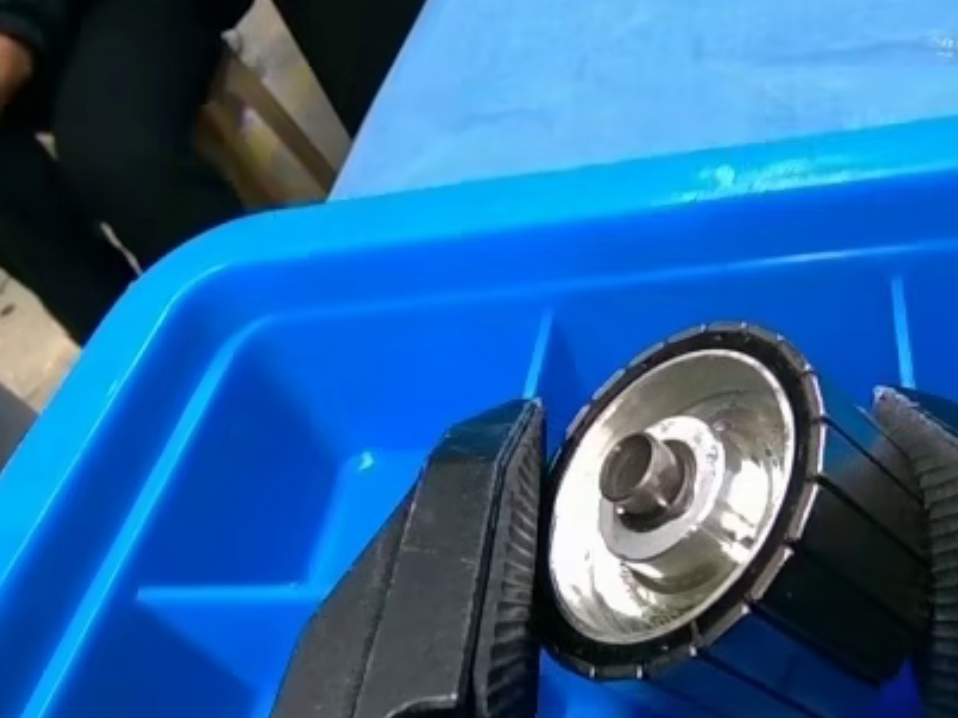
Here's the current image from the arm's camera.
1. To centre the metal roller at (733, 557) by trimming the frame, which side should I trim, right or left?
left
2. To turn away from the metal roller at (733, 557), should the wrist camera pan right or left?
left
